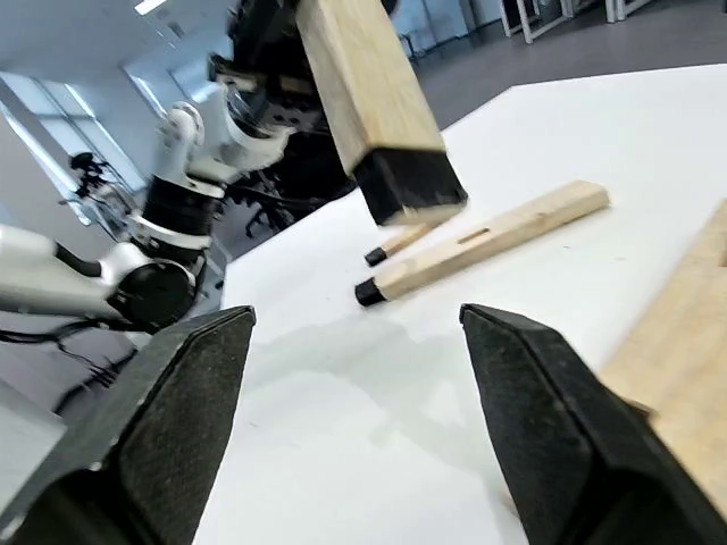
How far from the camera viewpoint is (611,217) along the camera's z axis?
0.29m

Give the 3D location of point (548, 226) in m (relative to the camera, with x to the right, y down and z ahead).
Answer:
(0.164, -0.059, 0.302)

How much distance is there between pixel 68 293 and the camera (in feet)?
0.96

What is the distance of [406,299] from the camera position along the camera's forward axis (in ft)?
1.13

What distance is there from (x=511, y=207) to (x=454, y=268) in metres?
0.11

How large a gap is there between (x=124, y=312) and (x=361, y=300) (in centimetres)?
22.3

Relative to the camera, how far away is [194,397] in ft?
0.22

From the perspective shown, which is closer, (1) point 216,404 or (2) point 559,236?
(1) point 216,404

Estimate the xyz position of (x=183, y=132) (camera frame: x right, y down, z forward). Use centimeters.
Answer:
(-14.3, -13.2, 28.1)

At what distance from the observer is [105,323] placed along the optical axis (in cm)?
31.9

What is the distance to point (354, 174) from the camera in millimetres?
155

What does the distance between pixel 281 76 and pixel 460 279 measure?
216 millimetres

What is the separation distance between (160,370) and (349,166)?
0.12 metres

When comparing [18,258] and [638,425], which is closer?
[638,425]

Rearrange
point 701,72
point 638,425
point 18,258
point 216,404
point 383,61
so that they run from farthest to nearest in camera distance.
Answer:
point 701,72
point 18,258
point 383,61
point 216,404
point 638,425

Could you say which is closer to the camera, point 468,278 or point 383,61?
point 383,61

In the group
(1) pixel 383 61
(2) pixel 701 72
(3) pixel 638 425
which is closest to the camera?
(3) pixel 638 425

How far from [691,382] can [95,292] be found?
0.41 meters

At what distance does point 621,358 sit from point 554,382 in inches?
6.16

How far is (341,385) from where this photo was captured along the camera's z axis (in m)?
0.30

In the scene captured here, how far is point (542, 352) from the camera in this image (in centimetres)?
6.5

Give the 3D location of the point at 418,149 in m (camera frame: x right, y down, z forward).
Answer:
(0.026, -0.065, 0.154)

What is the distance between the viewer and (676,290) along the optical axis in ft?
0.62
